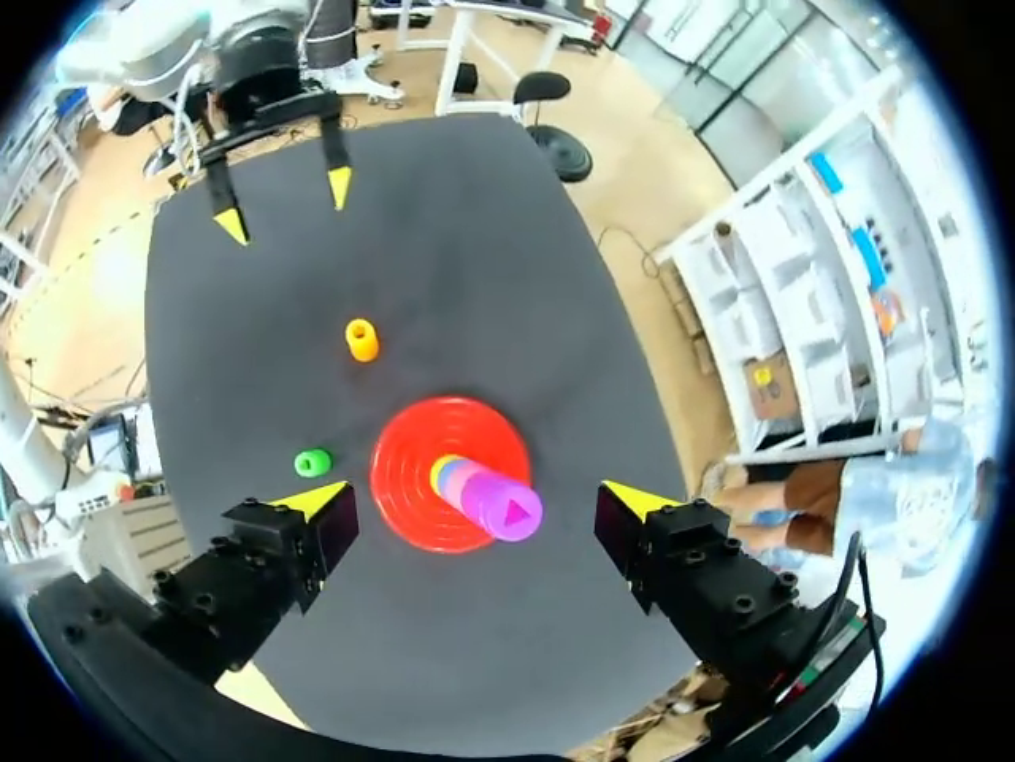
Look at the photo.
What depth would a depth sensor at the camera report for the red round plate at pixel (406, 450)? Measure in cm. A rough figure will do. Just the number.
33
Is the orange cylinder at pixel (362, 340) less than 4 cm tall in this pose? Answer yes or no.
No.
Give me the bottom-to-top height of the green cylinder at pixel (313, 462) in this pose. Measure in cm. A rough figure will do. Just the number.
5
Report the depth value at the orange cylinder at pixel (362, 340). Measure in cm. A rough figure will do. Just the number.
31
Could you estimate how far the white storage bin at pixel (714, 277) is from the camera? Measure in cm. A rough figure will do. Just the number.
121
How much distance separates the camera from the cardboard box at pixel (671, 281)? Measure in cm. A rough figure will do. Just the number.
144
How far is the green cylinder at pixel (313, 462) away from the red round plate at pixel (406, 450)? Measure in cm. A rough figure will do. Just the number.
10
